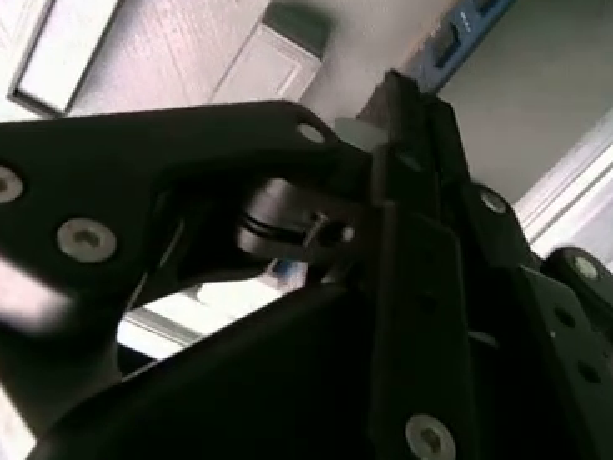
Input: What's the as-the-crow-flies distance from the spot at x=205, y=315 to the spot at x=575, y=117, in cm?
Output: approximately 13.9 cm
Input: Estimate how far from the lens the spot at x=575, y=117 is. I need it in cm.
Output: approximately 17.1 cm
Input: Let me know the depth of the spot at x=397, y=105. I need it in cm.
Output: approximately 13.7 cm
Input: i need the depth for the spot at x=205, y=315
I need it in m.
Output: approximately 0.237 m
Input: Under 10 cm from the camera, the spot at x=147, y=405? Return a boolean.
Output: true
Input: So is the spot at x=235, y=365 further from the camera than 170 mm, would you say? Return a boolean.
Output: false
